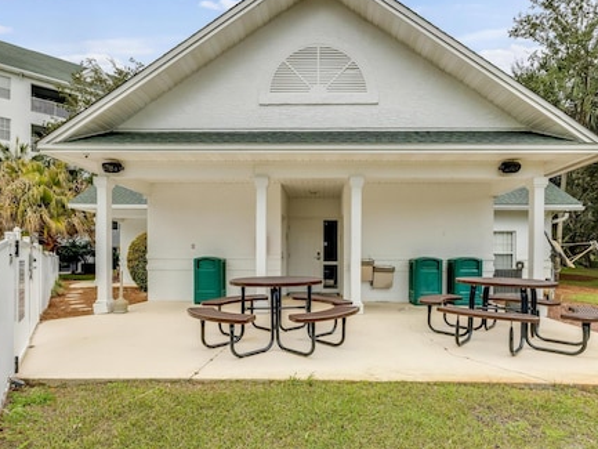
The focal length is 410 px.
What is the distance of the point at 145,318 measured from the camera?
796 centimetres

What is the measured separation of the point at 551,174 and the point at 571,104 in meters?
12.8

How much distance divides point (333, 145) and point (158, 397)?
198 inches

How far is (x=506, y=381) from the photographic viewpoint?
4.32 m

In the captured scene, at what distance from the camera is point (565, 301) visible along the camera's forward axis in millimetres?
11567

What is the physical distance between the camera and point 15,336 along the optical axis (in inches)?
190

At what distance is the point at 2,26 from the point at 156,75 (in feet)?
128

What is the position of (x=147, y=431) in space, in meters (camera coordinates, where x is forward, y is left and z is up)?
(3.30, 1.23, -1.68)

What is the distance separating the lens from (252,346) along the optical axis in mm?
5752

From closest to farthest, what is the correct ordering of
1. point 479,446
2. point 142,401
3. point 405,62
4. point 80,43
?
1. point 479,446
2. point 142,401
3. point 405,62
4. point 80,43

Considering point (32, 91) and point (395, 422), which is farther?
point (32, 91)

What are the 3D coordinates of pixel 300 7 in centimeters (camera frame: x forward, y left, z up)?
(875, -4, 460)

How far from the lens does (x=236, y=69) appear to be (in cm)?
867

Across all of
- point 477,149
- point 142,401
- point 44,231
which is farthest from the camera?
point 44,231

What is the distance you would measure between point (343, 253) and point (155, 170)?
16.6ft

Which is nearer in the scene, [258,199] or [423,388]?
[423,388]

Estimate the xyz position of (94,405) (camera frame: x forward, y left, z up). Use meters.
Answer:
(3.83, 1.90, -1.69)

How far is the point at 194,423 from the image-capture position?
3.43 m

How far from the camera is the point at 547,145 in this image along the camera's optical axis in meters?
7.20

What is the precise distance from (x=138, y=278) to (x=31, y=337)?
655 cm

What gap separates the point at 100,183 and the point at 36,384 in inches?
190

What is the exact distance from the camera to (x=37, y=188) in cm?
1291

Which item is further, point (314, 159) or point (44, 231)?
point (44, 231)
